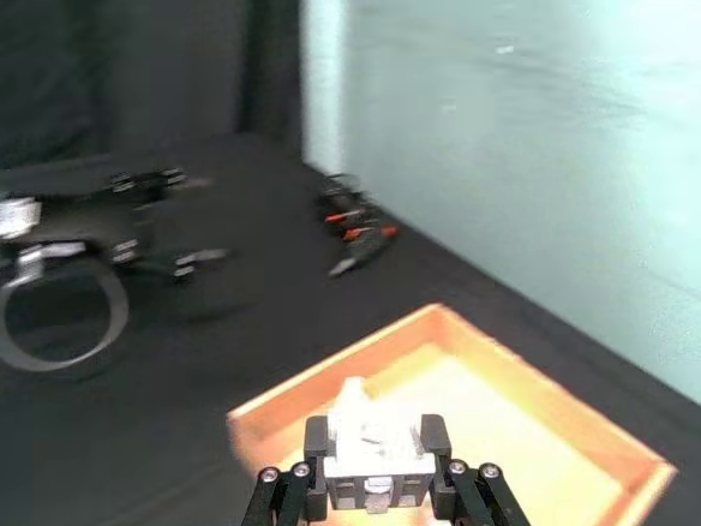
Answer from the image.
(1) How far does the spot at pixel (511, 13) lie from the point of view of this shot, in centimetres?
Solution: In this image, the depth of the spot at pixel (511, 13) is roughly 71.6 cm.
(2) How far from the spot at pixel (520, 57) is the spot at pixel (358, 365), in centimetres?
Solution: The direct distance between the spot at pixel (358, 365) and the spot at pixel (520, 57) works out to 58.5 cm.
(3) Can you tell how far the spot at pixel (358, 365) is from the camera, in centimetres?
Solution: The distance from the camera to the spot at pixel (358, 365) is 37.4 cm.
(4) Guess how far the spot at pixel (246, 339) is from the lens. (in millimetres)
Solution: Along the camera's viewing axis, the spot at pixel (246, 339) is 416 mm out.
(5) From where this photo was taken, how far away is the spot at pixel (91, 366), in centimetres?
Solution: The spot at pixel (91, 366) has a depth from the camera of 37.3 cm.
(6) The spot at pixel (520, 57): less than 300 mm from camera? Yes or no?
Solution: No.
